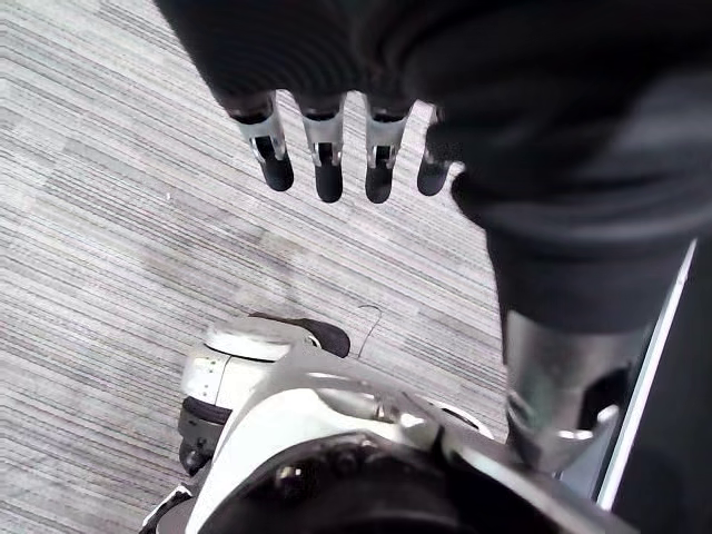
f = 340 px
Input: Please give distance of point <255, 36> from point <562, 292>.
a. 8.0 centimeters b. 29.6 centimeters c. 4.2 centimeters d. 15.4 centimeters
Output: a
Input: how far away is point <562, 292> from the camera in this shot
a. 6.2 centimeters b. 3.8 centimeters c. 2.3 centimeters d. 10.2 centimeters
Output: a
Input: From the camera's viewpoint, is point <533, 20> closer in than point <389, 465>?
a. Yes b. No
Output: a
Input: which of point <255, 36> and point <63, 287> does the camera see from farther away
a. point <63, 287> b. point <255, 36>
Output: a
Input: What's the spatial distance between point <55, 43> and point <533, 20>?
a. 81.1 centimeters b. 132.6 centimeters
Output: a
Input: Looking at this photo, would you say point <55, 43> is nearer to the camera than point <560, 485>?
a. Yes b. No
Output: b
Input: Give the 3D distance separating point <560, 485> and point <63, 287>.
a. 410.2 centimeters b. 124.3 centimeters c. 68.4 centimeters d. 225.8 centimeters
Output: c
